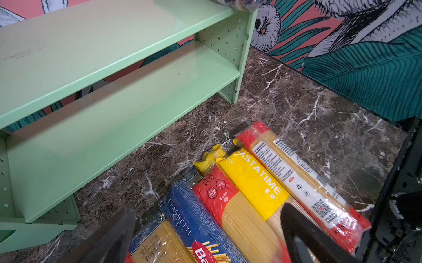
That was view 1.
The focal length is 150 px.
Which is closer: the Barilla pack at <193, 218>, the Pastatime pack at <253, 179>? the Barilla pack
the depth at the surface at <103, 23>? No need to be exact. 221 mm
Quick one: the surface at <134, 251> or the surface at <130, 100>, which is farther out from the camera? the surface at <130, 100>
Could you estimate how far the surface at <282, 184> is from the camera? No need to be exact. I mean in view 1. 324 mm
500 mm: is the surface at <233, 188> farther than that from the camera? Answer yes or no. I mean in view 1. no
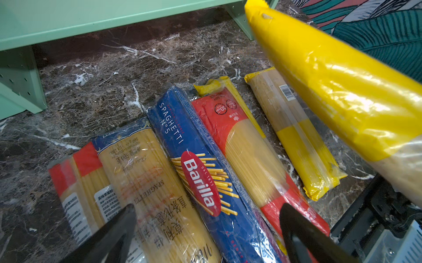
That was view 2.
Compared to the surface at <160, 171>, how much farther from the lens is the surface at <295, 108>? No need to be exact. 111 mm
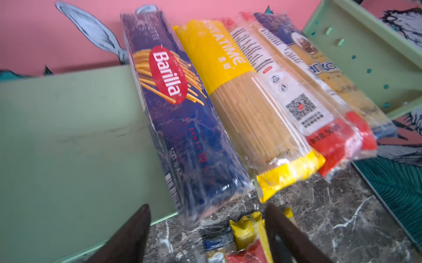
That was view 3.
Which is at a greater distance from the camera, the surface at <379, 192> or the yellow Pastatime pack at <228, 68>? the surface at <379, 192>
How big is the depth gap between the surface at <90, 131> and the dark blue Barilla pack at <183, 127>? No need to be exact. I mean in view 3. 32 mm
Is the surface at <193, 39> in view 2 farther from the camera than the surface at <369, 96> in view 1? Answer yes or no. no
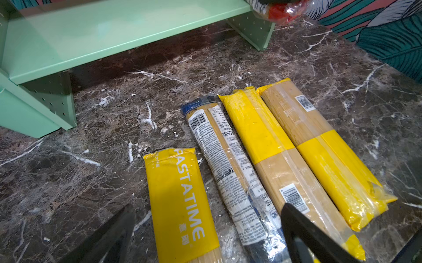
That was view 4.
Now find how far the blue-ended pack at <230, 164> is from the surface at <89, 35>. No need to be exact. 295 mm
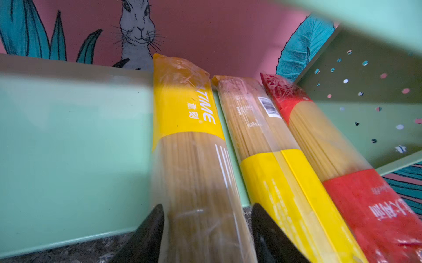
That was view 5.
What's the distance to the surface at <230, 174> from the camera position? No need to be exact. 124 mm
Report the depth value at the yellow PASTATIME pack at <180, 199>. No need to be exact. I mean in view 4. 212 mm
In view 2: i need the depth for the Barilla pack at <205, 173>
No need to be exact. 188 mm
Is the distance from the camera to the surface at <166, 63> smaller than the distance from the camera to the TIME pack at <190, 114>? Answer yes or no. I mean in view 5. no
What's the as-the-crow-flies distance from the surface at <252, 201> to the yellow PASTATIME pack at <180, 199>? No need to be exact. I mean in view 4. 101 mm
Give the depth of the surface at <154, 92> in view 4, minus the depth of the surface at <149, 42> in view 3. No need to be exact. 171 mm
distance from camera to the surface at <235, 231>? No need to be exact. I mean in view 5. 95 mm
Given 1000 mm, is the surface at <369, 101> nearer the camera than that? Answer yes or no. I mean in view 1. yes
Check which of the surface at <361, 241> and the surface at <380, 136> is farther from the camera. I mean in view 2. the surface at <361, 241>
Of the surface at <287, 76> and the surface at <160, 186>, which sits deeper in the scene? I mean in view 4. the surface at <287, 76>
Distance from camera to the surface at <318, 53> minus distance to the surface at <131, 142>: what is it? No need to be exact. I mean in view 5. 127 mm
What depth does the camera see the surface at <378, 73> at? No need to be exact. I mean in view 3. 212 mm
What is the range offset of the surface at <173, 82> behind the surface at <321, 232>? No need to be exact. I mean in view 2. 257 mm
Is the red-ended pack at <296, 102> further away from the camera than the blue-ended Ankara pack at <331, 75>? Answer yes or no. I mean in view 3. no
